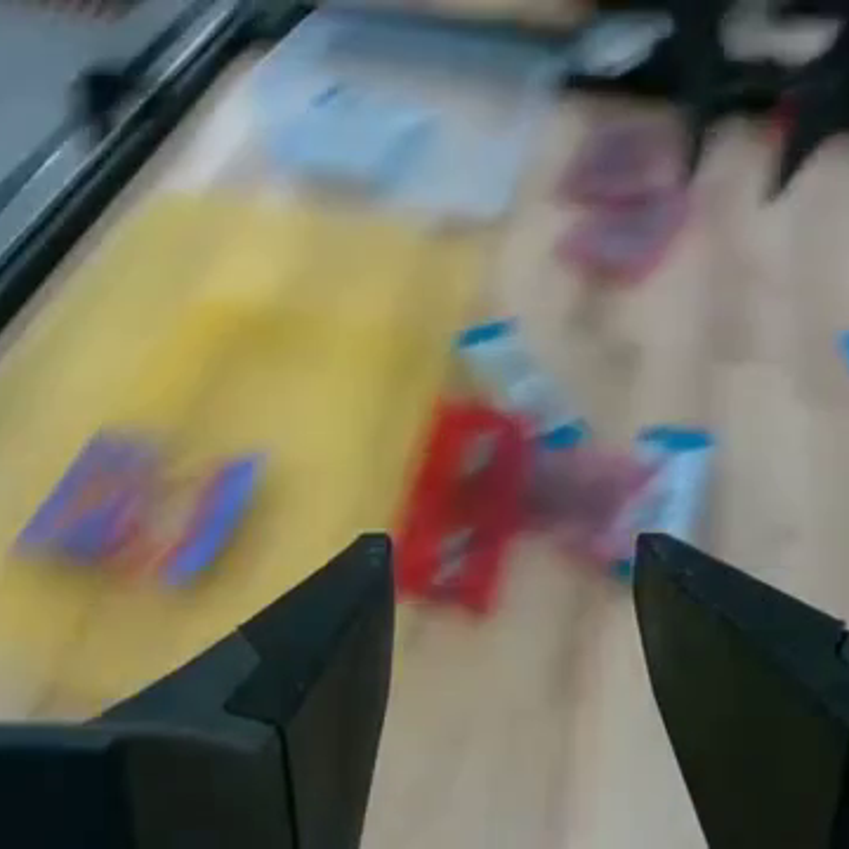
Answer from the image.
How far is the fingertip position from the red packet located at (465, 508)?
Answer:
9.8 inches, roughly.
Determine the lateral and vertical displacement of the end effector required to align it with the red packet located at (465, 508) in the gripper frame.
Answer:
Move the gripper 0.1 inches to the left and 4.0 inches down.
